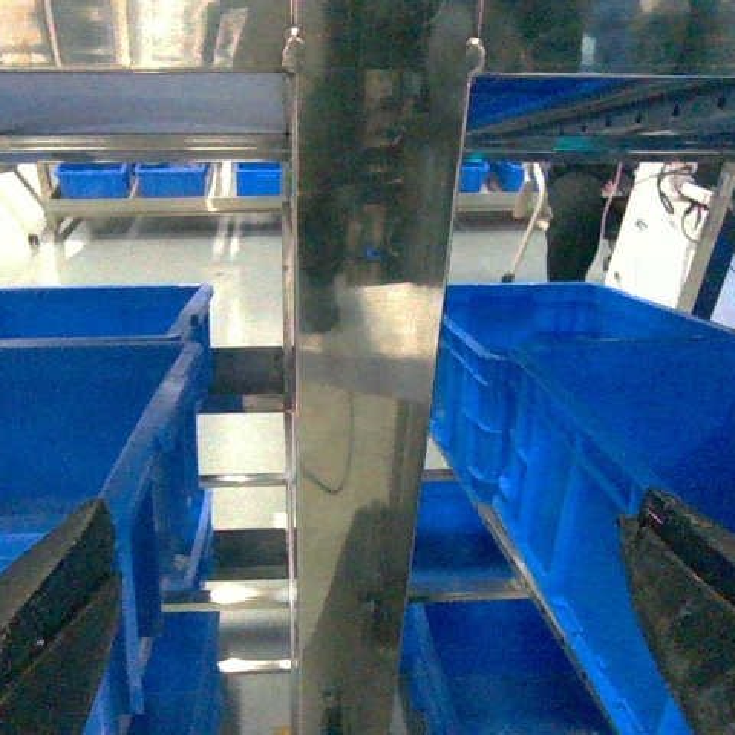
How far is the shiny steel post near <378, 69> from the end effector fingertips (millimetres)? I'd put it at 91mm.
